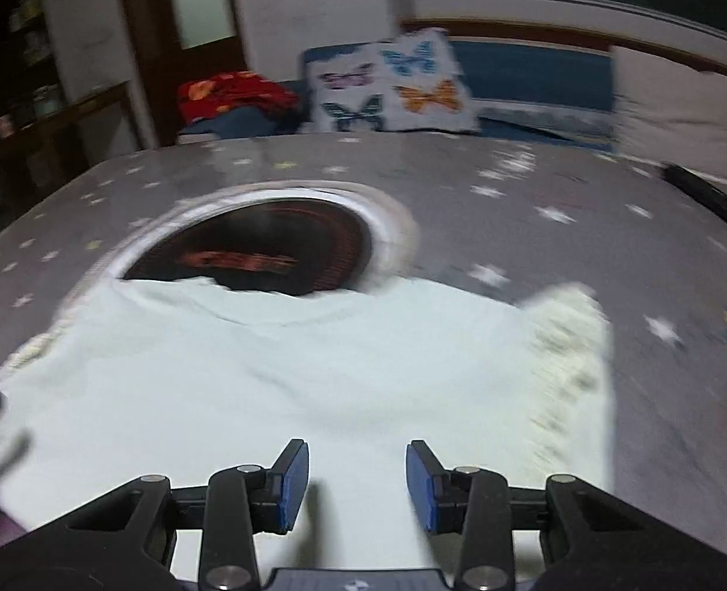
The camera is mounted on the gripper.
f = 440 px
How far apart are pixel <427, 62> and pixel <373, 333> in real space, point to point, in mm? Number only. 1608
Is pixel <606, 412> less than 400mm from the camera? Yes.
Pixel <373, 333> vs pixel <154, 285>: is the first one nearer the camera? Yes.
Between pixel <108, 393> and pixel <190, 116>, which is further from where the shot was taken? pixel <190, 116>
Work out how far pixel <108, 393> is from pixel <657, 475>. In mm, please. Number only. 306
